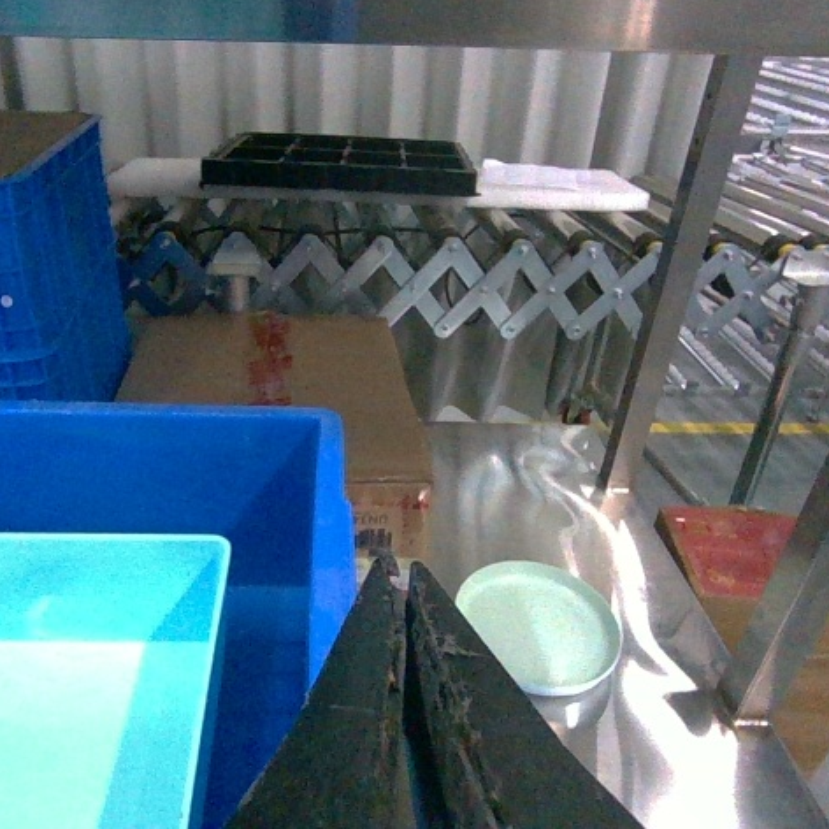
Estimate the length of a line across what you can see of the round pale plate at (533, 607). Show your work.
Real size: about 17.5 cm
Edges: (498, 564), (594, 683)
Size in the image = sqrt((594 - 498)^2 + (683 - 564)^2) = 153 px
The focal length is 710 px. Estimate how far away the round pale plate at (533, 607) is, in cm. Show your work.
Depth = focal length * real size / size in the image = 710 * 17.5 / 153 = 81.2 cm
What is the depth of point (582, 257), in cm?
106.8
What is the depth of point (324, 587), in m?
0.371
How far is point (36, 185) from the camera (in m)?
0.645
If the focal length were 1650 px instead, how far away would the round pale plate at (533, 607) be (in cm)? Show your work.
Depth = focal length * real size / size in the image = 1650 * 17.5 / 153 = 188.7 cm
